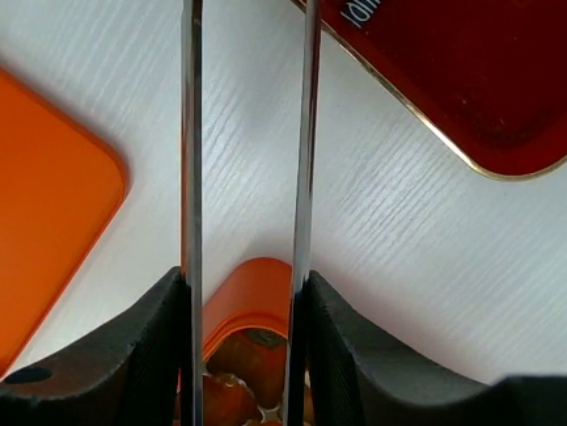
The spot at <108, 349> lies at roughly eight centimetres from the camera.
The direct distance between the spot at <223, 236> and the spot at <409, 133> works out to eleven centimetres.
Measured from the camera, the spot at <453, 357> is twenty-nine centimetres away.
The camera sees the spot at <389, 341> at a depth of nine centimetres.
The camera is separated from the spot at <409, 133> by twenty-five centimetres.
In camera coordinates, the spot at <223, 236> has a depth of twenty-seven centimetres.
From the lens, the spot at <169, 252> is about twenty-eight centimetres away.
